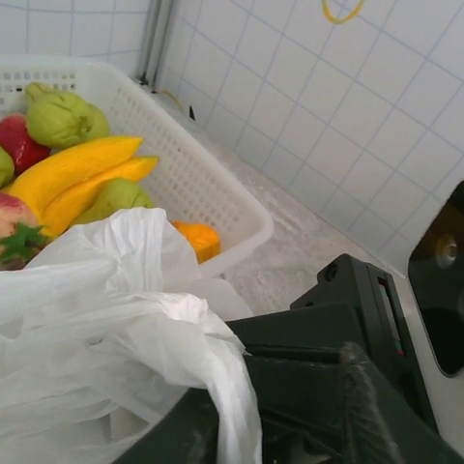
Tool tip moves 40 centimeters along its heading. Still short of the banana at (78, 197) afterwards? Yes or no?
no
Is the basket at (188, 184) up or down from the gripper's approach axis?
down
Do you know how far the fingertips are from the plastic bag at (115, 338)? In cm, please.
4 centimeters
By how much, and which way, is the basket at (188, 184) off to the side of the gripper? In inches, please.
5 inches to the left
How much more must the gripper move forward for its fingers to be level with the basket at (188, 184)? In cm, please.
37 centimeters
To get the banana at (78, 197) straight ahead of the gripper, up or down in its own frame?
down
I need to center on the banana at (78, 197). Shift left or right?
left
